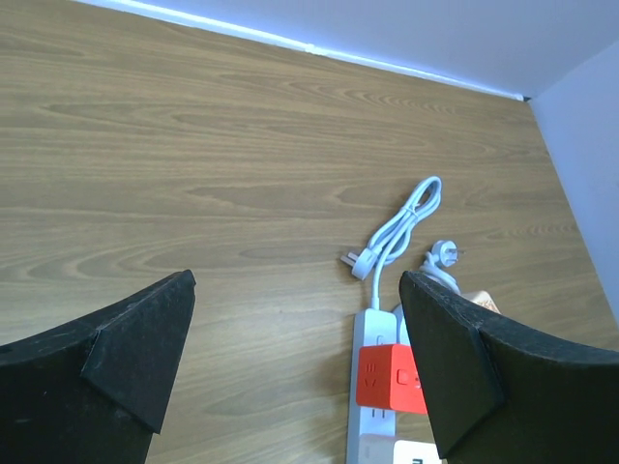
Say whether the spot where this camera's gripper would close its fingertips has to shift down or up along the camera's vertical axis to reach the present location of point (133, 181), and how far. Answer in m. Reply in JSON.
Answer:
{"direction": "up", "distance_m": 0.074}

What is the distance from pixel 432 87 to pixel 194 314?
1.879ft

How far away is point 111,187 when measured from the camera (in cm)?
37.6

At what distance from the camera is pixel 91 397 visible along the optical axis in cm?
8.2

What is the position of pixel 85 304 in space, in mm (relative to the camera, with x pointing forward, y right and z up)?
(332, -201, -59)

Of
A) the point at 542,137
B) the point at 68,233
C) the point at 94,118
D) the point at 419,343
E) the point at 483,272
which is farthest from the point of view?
the point at 542,137

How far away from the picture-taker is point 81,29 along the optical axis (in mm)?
418

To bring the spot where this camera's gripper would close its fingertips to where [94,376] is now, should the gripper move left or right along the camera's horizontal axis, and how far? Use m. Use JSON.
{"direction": "left", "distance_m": 0.043}

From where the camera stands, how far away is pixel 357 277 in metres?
0.469

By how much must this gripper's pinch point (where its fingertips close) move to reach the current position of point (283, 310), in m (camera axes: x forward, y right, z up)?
(0.262, -0.025, -0.063)

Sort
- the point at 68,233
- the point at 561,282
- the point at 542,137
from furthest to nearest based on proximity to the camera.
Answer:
the point at 542,137 → the point at 561,282 → the point at 68,233

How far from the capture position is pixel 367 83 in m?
0.603

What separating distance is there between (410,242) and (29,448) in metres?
0.499

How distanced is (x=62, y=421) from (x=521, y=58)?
0.868m

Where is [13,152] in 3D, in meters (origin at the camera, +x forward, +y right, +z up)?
(0.347, -0.278, 0.079)

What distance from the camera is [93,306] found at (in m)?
0.334

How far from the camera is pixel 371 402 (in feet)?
1.171

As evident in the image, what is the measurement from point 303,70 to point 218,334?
0.391m

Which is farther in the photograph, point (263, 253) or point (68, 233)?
point (263, 253)

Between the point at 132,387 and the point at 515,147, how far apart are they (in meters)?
0.809

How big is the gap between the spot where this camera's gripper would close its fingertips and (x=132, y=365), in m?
0.067

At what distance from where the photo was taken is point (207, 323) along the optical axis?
372 millimetres

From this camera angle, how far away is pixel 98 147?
0.383 metres

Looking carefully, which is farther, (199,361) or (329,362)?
(329,362)

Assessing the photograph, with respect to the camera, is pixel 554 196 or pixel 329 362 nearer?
pixel 329 362

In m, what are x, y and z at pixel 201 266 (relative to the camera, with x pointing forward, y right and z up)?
(0.389, -0.114, -0.030)

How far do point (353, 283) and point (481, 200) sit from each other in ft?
1.018
